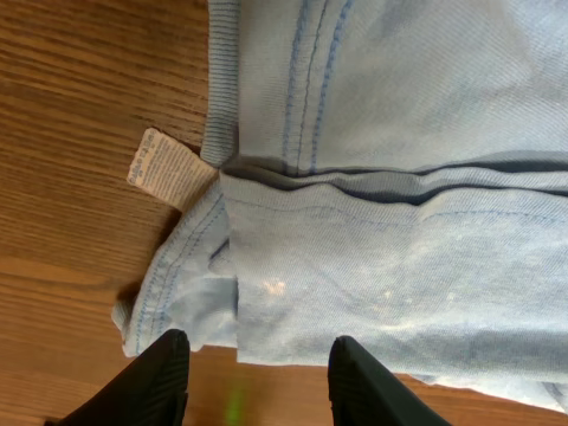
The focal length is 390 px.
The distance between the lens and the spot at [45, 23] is 4.2 in.
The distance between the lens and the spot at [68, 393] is 10.3 in.
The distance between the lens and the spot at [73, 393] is 10.2 in.
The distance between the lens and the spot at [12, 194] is 5.8 in.
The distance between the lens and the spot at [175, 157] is 5.3 in.
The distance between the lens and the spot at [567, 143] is 5.0 in.
